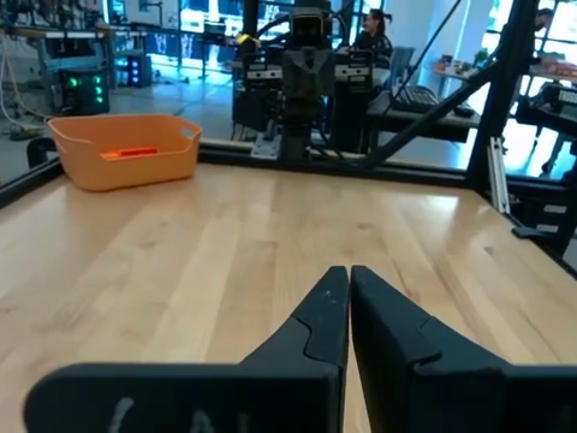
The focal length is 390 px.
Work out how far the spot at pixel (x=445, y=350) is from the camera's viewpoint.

About 0.059 m

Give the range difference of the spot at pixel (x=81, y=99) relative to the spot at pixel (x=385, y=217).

About 3.232 m

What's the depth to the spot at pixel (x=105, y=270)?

About 0.399 m

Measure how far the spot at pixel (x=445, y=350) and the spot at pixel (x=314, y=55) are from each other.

About 0.519 m

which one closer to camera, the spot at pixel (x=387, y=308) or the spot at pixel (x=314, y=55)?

The spot at pixel (x=387, y=308)

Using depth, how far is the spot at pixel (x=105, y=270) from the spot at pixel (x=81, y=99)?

About 4.029 m

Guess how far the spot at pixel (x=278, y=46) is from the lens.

About 0.556 m

